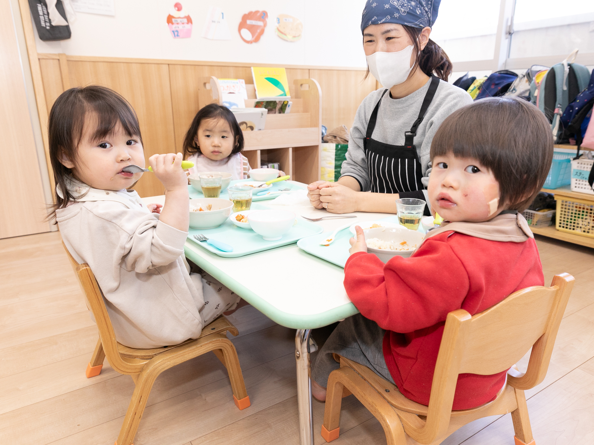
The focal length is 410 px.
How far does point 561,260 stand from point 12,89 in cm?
336

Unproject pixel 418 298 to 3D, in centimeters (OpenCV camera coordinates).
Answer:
(20, 12, 66)

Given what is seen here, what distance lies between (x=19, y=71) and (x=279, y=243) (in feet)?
7.81

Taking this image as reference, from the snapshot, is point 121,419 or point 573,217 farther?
point 573,217

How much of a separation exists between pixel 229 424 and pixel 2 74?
2.44 meters

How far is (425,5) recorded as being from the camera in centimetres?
131

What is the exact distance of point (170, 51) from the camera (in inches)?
111

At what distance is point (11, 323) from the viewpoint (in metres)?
1.71

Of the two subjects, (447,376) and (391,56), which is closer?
(447,376)

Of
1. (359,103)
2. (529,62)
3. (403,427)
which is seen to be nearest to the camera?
(403,427)

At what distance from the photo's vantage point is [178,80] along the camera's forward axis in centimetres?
286

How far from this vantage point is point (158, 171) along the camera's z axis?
32.8 inches

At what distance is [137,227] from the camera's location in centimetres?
84

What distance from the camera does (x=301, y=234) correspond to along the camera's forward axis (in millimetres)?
1034

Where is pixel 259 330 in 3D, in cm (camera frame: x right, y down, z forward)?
(-15, 44, 167)

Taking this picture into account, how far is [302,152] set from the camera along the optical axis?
3.17 metres

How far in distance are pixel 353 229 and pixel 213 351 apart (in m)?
0.85

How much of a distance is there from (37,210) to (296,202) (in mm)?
2146

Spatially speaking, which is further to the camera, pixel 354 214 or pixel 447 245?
pixel 354 214

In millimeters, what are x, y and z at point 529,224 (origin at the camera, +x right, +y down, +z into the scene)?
(1600, 15, 2777)

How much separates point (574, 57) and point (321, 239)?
2.59 meters

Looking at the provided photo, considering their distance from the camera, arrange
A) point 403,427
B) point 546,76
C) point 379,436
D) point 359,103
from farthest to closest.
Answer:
point 359,103 > point 546,76 > point 379,436 > point 403,427

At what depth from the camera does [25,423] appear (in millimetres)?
1194
